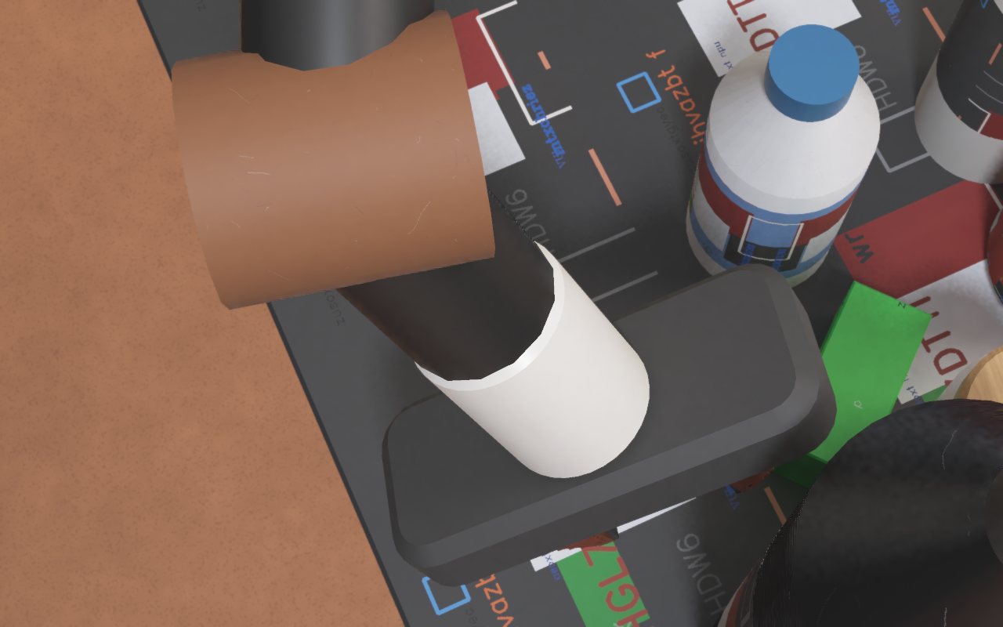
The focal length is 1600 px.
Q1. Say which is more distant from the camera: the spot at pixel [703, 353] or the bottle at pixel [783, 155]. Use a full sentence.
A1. Of the spot at pixel [703, 353] and the bottle at pixel [783, 155], the one farther from the camera is the bottle at pixel [783, 155].

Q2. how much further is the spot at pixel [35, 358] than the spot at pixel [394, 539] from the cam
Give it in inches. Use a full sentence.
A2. From the viewpoint, the spot at pixel [35, 358] is farther than the spot at pixel [394, 539] by approximately 39.5 inches.

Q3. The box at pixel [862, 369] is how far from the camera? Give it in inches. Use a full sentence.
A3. In this image, the depth of the box at pixel [862, 369] is roughly 23.5 inches.

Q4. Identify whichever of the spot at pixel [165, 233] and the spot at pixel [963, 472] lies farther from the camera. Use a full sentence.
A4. Seen from the camera, of the spot at pixel [165, 233] and the spot at pixel [963, 472] the further one is the spot at pixel [165, 233].

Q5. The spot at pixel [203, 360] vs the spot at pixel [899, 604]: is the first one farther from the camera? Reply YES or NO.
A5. YES

